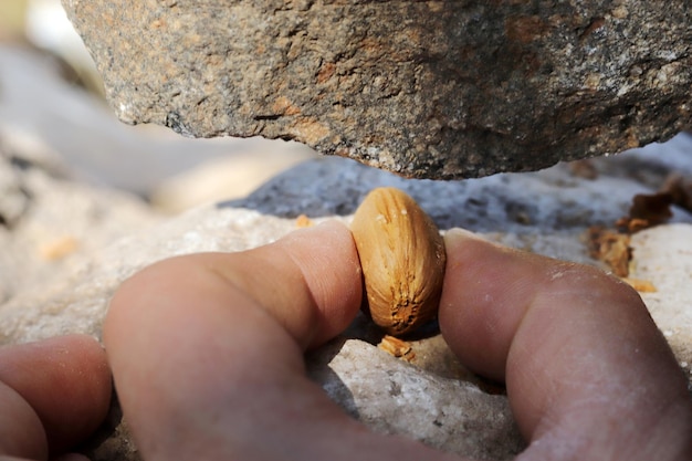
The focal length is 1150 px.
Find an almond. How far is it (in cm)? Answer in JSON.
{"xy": [398, 260], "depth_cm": 15.7}
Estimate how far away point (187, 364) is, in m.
0.132
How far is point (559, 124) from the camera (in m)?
0.162
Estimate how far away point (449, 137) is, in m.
0.162
